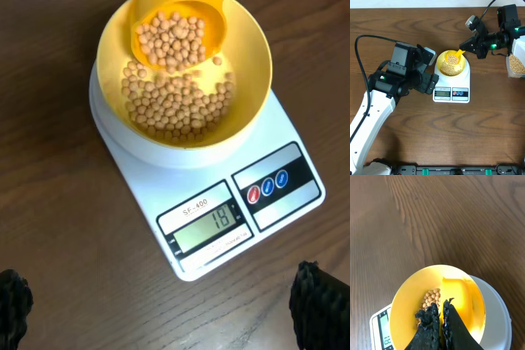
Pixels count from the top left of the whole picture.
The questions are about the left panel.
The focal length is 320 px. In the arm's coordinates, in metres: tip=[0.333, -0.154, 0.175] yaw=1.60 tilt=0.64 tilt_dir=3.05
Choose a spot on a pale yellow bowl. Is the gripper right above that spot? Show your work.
Pale yellow bowl: pixel (109, 67)
Going straight down, the gripper lands at: (141, 252)
Gap right in the picture ≈ -0.027 m
Gap up in the picture ≈ 0.131 m
Picture right, in the arm's axes = (cos(yaw), sin(yaw)) = (cos(1.60), sin(1.60)) = (-0.029, 1.000)
Picture up, in the arm's axes = (-sin(yaw), cos(yaw)) = (-1.000, -0.029)
Move = gap right * picture right + gap up * picture up = -0.027 * (-0.029, 1.000) + 0.131 * (-1.000, -0.029) = (-0.130, -0.031) m
New position = tip + move = (0.333, -0.154) + (-0.130, -0.031) = (0.203, -0.185) m
Length of the move = sqrt((-0.130)^2 + (-0.031)^2) = 0.134 m
Lined up (within 0.02 m)? 0.134 >= 0.02, so no
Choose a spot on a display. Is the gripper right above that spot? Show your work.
Display: pixel (209, 225)
Going straight down, the gripper lands at: (141, 252)
Gap right in the picture ≈ 0.056 m
Gap up in the picture ≈ 0.022 m
Picture right, in the arm's axes = (cos(yaw), sin(yaw)) = (cos(1.60), sin(1.60)) = (-0.029, 1.000)
Picture up, in the arm's axes = (-sin(yaw), cos(yaw)) = (-1.000, -0.029)
Move = gap right * picture right + gap up * picture up = 0.056 * (-0.029, 1.000) + 0.022 * (-1.000, -0.029) = (-0.024, 0.055) m
New position = tip + move = (0.333, -0.154) + (-0.024, 0.055) = (0.309, -0.099) m
Length of the move = sqrt((-0.024)^2 + 0.055^2) = 0.060 m
Lined up (within 0.02 m)? 0.060 >= 0.02, so no
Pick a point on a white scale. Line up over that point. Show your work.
White scale: pixel (296, 185)
Going straight down, the gripper lands at: (141, 252)
Gap right in the picture ≈ 0.133 m
Gap up in the picture ≈ 0.058 m
Picture right, in the arm's axes = (cos(yaw), sin(yaw)) = (cos(1.60), sin(1.60)) = (-0.029, 1.000)
Picture up, in the arm's axes = (-sin(yaw), cos(yaw)) = (-1.000, -0.029)
Move = gap right * picture right + gap up * picture up = 0.133 * (-0.029, 1.000) + 0.058 * (-1.000, -0.029) = (-0.062, 0.131) m
New position = tip + move = (0.333, -0.154) + (-0.062, 0.131) = (0.271, -0.023) m
Length of the move = sqrt((-0.062)^2 + 0.131^2) = 0.145 m
Already lined up (within 0.02 m)? 0.145 >= 0.02, so no
